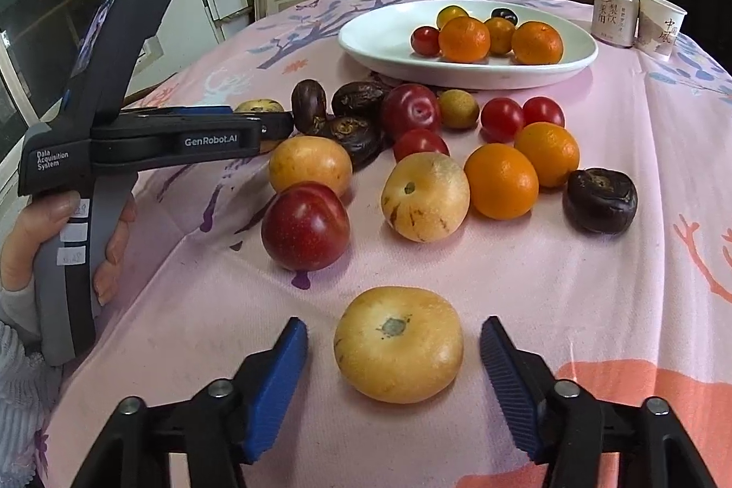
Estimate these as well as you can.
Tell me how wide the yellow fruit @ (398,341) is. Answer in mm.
42 millimeters

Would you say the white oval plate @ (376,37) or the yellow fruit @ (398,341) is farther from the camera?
The white oval plate

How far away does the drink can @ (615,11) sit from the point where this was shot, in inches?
11.2 inches

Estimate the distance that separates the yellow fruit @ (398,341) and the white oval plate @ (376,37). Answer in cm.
34.0 centimeters

